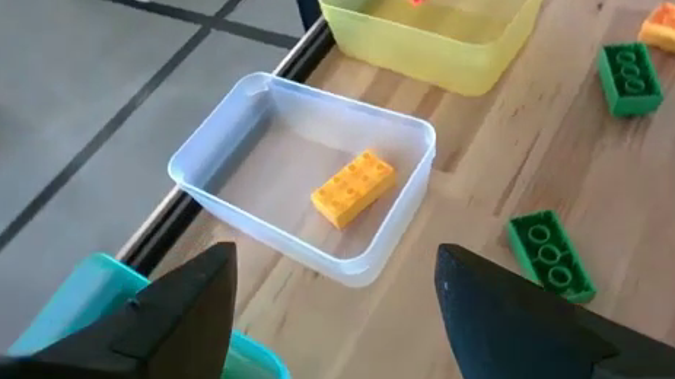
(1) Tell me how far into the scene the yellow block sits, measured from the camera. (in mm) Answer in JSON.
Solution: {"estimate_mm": 378}
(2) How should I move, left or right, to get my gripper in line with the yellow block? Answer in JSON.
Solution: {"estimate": "right"}
